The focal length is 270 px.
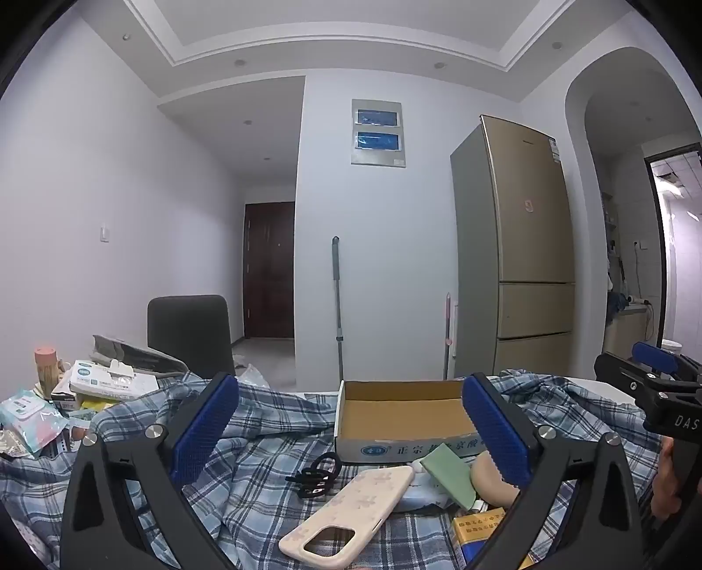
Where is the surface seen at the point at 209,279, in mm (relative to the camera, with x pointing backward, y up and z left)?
(-2892, 193, 1668)

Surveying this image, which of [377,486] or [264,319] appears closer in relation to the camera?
[377,486]

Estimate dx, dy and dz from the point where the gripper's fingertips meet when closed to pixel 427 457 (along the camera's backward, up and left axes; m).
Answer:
(-0.082, -0.115, -0.072)

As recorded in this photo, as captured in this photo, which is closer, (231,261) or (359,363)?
(359,363)

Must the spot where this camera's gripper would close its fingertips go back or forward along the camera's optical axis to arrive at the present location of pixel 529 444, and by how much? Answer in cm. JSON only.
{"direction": "back", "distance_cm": 7.3}

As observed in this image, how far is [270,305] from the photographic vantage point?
4062 mm

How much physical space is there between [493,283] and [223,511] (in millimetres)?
1231

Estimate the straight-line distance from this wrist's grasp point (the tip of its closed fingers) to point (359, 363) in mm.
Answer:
1420

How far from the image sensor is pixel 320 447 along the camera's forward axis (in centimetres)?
33.2

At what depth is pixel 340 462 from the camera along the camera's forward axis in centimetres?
27.6

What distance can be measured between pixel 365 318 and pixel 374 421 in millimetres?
1110

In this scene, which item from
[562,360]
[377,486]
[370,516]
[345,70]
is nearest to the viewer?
[370,516]

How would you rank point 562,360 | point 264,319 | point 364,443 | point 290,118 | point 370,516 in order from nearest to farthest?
point 370,516
point 364,443
point 562,360
point 290,118
point 264,319

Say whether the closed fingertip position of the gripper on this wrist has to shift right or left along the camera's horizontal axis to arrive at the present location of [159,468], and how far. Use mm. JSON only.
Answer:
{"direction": "left", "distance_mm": 49}

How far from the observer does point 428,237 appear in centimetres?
150.1

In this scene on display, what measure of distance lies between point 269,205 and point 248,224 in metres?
0.453

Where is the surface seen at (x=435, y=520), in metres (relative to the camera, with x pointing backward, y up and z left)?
(-0.184, -0.218, -0.082)

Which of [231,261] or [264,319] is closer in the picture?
[231,261]

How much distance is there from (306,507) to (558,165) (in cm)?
168.3

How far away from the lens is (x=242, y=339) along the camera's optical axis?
3929 mm

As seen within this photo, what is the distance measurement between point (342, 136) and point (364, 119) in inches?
7.89

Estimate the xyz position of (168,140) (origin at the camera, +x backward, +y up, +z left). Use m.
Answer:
(-1.663, 1.370, 1.600)

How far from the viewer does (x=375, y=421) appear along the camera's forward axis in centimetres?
39.8

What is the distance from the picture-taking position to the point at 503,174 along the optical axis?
0.996 m

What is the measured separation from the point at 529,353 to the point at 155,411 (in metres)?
1.357

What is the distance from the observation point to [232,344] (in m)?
3.586

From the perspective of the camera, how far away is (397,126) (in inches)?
57.08
